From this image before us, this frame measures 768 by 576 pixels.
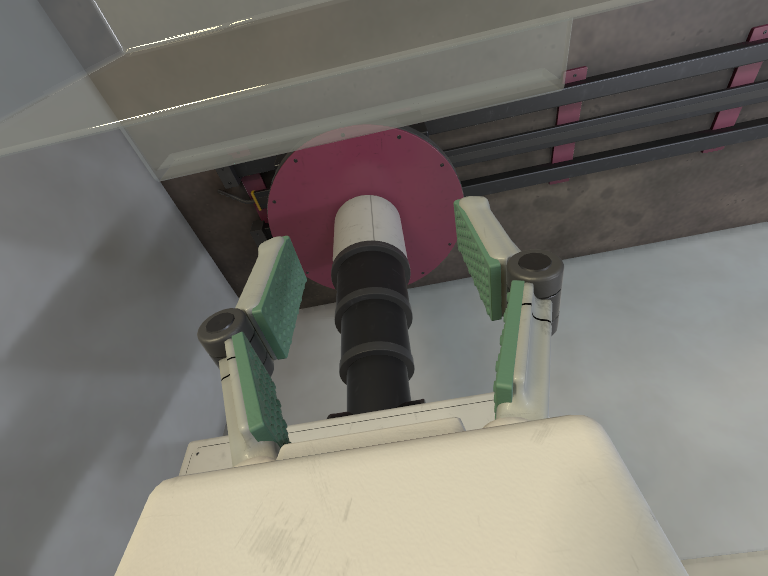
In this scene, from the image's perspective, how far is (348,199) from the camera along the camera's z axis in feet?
2.810

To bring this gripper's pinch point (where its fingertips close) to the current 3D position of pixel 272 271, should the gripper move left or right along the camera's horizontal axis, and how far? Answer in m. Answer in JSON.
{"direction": "left", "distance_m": 0.038}

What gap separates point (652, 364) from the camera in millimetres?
1036

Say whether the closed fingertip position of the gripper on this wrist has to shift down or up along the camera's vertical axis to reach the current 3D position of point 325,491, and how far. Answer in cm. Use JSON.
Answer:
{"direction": "down", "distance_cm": 4.6}

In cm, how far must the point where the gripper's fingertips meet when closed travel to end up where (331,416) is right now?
42.4

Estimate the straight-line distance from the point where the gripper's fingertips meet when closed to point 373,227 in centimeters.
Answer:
61.2

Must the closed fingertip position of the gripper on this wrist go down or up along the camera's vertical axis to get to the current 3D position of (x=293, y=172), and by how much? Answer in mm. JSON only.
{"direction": "up", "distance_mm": 233}

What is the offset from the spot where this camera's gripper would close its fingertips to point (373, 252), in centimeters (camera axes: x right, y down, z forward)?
(-1.7, -5.3, 56.0)

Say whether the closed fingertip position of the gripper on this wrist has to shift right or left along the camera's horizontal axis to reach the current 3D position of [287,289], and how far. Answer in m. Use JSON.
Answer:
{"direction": "left", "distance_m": 0.035}

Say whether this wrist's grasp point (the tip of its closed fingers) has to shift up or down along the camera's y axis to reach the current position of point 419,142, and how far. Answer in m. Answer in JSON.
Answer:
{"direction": "up", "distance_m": 0.287}

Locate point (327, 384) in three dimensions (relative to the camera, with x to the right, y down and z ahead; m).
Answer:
(-0.181, 0.309, 1.196)

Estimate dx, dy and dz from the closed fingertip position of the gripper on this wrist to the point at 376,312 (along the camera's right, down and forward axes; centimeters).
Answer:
(-0.9, 5.5, 46.1)

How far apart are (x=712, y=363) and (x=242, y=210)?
1.399 m

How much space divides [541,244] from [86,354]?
1317mm

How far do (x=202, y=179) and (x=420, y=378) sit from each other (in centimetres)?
86.8

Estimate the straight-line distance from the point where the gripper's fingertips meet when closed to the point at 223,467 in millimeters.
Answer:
339

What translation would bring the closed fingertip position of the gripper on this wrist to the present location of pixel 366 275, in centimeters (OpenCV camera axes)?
(-2.8, -0.8, 51.3)

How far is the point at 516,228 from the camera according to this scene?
126.7cm

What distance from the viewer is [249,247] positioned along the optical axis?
1247mm

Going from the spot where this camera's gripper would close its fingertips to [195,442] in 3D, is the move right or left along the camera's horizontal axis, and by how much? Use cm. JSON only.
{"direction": "left", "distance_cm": 20.3}
